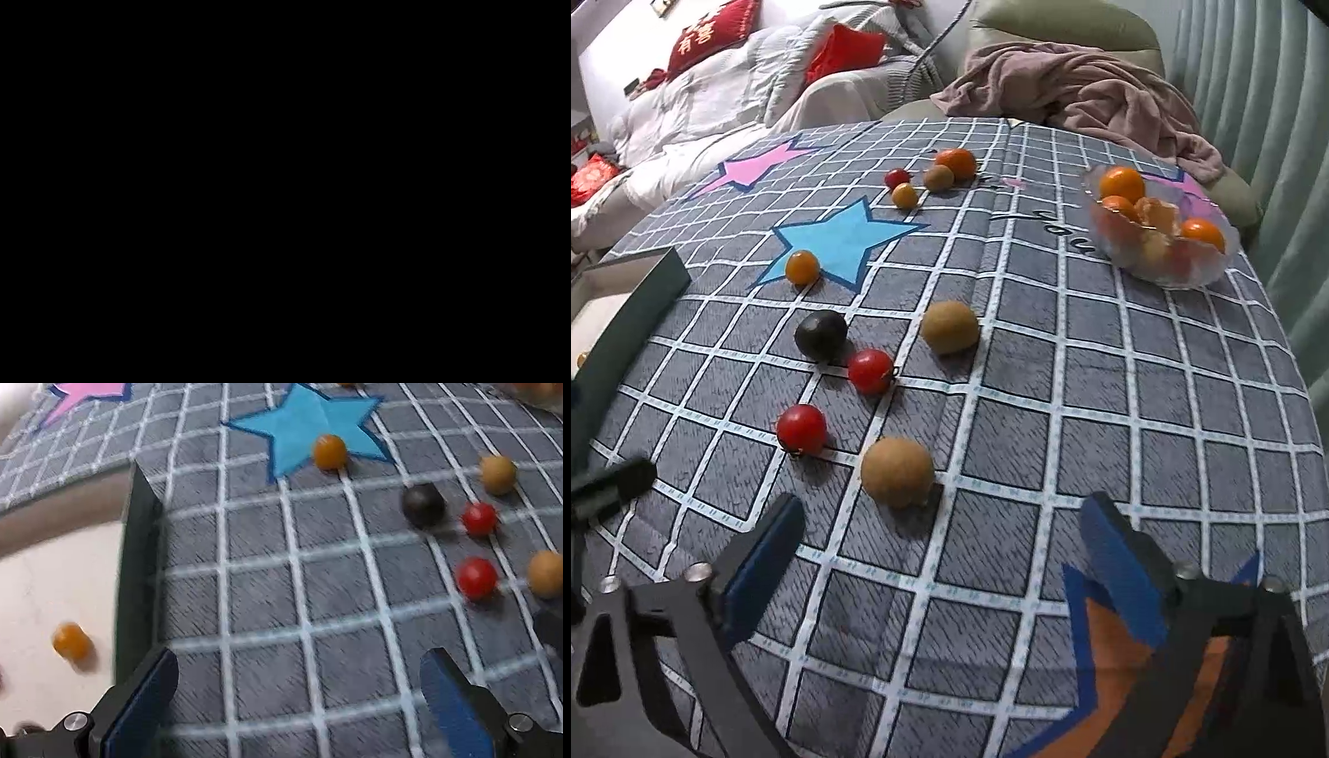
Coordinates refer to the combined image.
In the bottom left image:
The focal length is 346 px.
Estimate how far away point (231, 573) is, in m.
0.18
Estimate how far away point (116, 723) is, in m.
0.07
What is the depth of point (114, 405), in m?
0.31
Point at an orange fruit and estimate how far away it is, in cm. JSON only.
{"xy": [329, 451], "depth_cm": 21.0}
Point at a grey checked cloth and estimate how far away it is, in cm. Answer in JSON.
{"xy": [239, 567], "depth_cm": 18.6}
